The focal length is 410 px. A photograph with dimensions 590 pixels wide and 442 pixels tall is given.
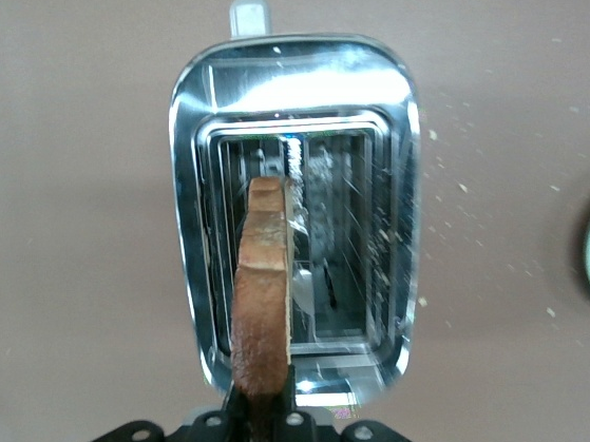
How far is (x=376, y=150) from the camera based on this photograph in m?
0.24

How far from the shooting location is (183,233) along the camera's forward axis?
0.833ft

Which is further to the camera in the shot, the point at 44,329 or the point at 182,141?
the point at 44,329

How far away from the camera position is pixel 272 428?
4.42 inches

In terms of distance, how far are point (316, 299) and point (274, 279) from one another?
132mm

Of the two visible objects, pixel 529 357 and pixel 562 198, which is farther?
pixel 529 357

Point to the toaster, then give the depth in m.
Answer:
(189, 187), 0.246 m

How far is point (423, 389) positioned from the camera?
1.610 ft

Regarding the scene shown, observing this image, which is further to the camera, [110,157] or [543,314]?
[543,314]

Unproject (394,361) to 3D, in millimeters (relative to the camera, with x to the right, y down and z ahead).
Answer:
(69, 97, 281)

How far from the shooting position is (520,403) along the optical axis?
1.632 feet

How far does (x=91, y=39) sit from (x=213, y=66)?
238 mm

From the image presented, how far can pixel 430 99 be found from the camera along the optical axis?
1.343 feet

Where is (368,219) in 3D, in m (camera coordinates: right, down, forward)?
(0.046, -0.001, 0.256)

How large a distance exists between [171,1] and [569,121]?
16.03 inches

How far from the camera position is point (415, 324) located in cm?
46.9

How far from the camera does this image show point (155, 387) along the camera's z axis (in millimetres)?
486

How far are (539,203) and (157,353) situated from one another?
45.9 cm

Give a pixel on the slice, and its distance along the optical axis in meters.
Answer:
(263, 293), 0.142 meters
